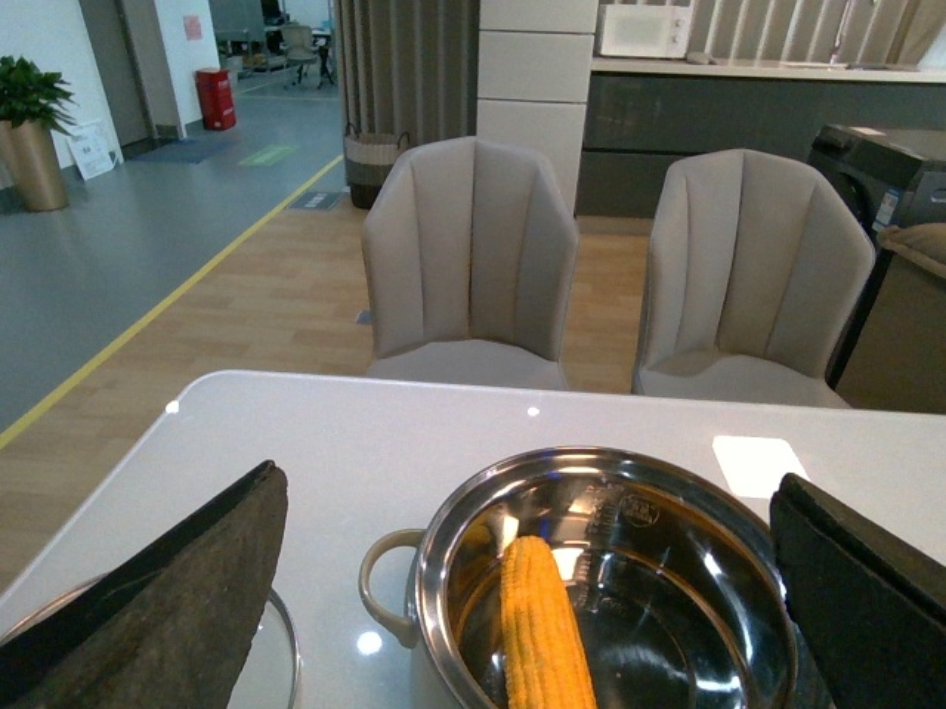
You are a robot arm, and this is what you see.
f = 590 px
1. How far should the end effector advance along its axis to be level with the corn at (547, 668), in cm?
11.0 cm
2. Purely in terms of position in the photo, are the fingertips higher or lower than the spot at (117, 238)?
lower
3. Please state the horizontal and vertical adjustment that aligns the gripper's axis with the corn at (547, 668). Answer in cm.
3.1 cm right, then 22.4 cm down
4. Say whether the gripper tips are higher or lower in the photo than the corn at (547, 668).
higher
